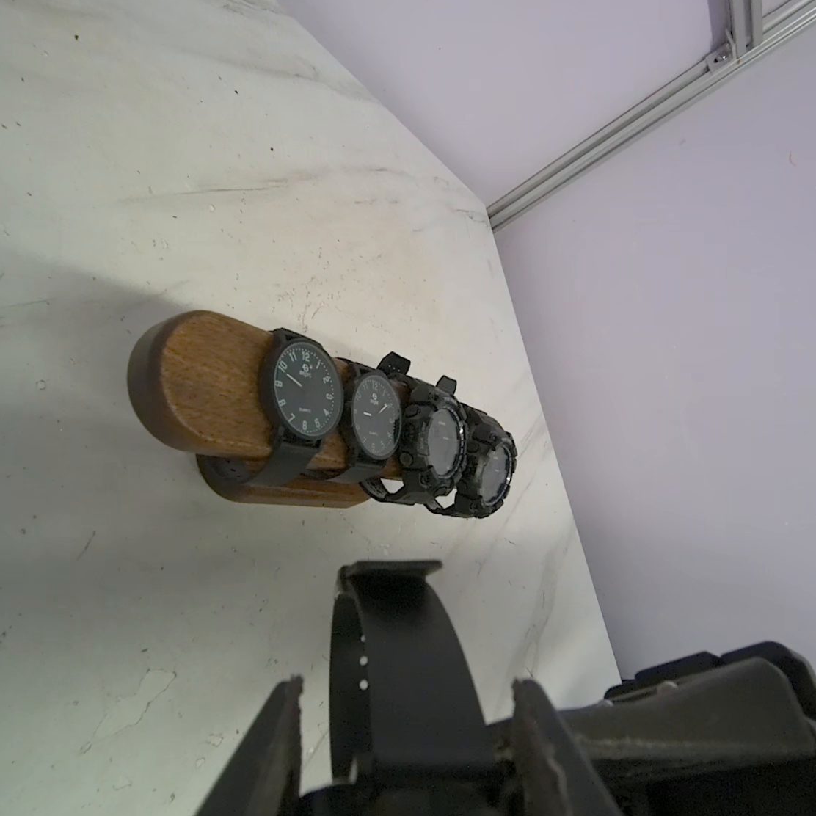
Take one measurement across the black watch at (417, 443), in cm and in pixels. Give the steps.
Real size ≈ 6.2 cm
Edge pixels: (408, 503), (427, 383)
Size in pixels = √((427 - 408)² + (503 - 383)²) = 121 px
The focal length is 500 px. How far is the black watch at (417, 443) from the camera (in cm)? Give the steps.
Depth = focal length × real size / size in pixels = 500 × 6.2 / 121 = 25.6 cm
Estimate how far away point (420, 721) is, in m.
0.085
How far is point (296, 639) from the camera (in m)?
0.275
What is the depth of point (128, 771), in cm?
19.5
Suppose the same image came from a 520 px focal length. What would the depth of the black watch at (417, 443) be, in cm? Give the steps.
Depth = focal length × real size / size in pixels = 520 × 6.2 / 121 = 26.6 cm
